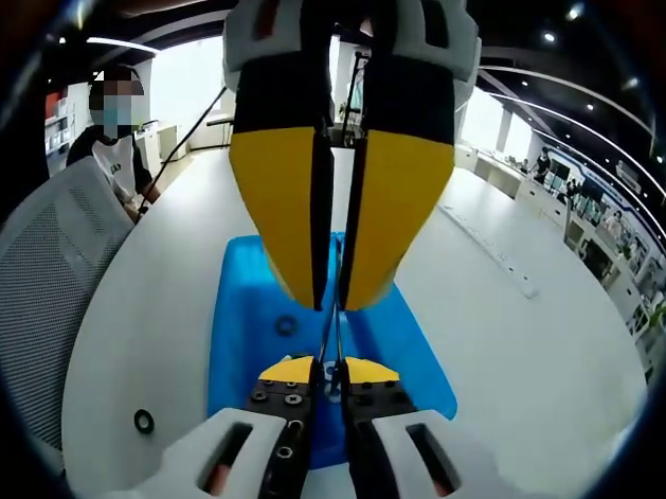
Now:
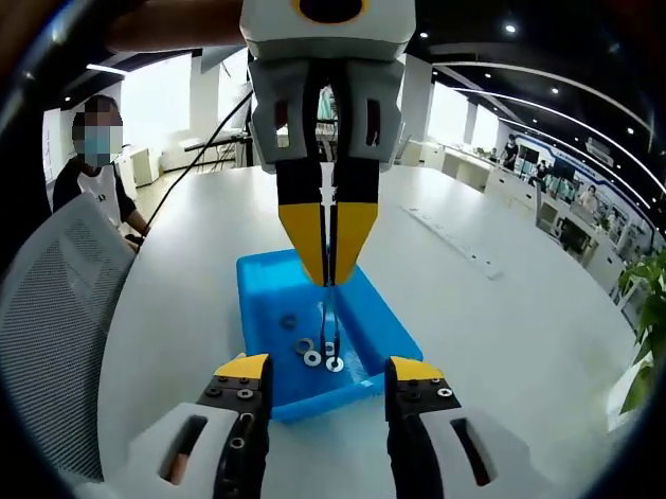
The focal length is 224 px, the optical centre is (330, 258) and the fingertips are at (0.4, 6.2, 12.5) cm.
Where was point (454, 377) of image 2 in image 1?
[469, 404]
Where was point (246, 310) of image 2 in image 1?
[226, 305]
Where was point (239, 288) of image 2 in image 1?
[222, 276]
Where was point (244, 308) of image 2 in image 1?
[222, 302]
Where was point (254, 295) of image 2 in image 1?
[245, 286]
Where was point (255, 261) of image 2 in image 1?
[253, 244]
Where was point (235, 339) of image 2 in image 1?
[210, 338]
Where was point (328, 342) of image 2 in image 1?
[330, 362]
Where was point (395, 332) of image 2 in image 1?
[418, 351]
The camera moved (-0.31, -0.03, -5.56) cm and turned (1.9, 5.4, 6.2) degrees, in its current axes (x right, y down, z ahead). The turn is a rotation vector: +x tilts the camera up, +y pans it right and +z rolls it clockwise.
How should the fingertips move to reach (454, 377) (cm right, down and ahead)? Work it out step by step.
Match in image 1: (469, 404)
Lens distortion: too large to triangulate
Estimated depth ~ 17.8 cm
Right of the camera ~ 12.6 cm
Down from the camera ~ 12.0 cm
Offset = (right, down, depth) - fingertips = (12.6, 12.0, 17.8) - (0.4, 6.2, 12.5) = (12.2, 5.8, 5.3) cm
Between the fingers? no
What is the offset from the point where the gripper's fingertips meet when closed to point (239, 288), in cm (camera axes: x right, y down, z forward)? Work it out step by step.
Match in image 1: (222, 276)
Lens distortion: small
Corrected for the turn = (222, 276) rotated by (-1.9, -5.4, -6.2) degrees = (197, 298)
Disparity in x = 197 - 239 = -42 px
Pixels from centre = 197 - 330 = -133 px
Depth = (focal length * move right - pixels from centre * move ahead) / disparity = (224 * (-0.31) - (-133) * (-5.56)) / (-42) = (-69.44 - 739.48) / (-42) = -808.92 / (-42) = 19.3 cm
Right of the camera ~ -8.3 cm
Down from the camera ~ 2.7 cm
Offset = (right, down, depth) - fingertips = (-8.3, 2.7, 19.3) - (0.4, 6.2, 12.5) = (-8.7, -3.5, 6.8) cm
Between the fingers? no
